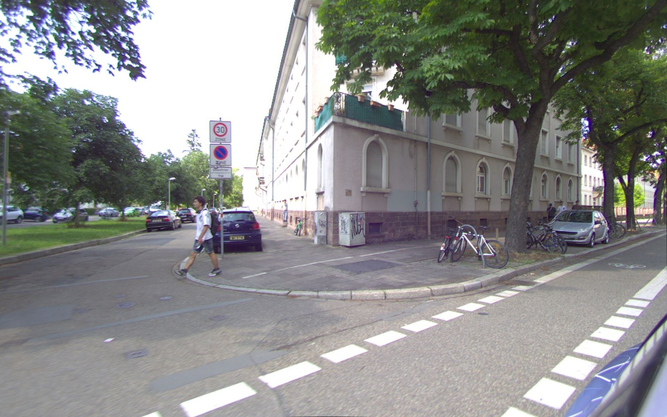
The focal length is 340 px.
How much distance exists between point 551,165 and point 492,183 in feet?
29.6

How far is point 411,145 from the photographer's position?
13.9m

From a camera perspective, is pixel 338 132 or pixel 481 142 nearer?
pixel 338 132

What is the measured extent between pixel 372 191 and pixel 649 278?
7.58m

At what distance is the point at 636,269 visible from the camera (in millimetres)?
8526

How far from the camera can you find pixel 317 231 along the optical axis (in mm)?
12053

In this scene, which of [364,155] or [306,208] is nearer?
[364,155]

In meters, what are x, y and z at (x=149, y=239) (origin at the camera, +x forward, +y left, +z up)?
(16.13, 8.41, -1.60)

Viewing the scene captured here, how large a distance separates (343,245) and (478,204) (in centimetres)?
969

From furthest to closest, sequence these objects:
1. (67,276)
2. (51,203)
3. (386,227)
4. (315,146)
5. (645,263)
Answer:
(51,203) > (315,146) > (386,227) > (645,263) > (67,276)

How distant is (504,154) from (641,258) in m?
9.88

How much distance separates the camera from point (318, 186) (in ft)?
44.9

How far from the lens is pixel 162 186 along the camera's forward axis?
4009 cm

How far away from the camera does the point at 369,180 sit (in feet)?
40.8

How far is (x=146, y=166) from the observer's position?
32546mm

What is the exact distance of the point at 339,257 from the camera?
9.18m

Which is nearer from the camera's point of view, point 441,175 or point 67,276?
point 67,276

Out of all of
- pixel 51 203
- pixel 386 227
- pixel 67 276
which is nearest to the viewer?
pixel 67 276

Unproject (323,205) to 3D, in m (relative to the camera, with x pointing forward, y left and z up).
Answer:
(13.02, 0.20, -0.05)

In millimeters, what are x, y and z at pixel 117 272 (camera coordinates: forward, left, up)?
(7793, 4774, -1472)

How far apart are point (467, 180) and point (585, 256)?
6.59 meters

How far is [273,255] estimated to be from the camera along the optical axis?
31.5 feet

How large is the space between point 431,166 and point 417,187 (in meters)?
1.33
